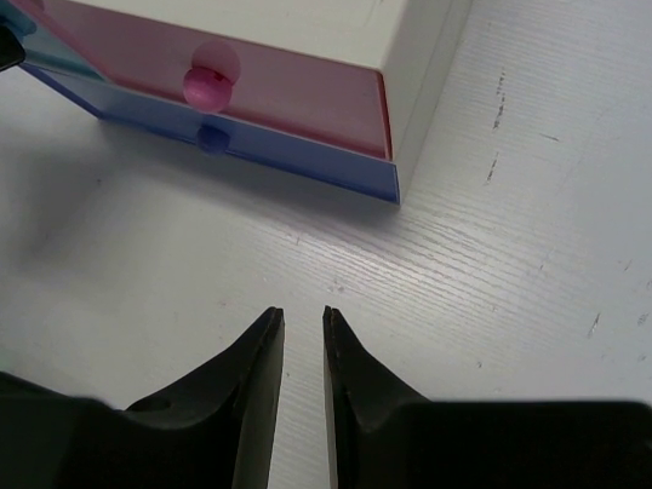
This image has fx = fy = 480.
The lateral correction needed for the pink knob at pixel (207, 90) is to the left.
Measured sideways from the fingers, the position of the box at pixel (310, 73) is 0.2 cm to the right.
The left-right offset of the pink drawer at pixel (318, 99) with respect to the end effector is 0.4 cm to the right.
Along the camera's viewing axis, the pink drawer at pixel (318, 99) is 16.7 cm out.
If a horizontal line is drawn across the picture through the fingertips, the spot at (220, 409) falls below it.
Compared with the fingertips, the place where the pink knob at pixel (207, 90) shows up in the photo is higher.
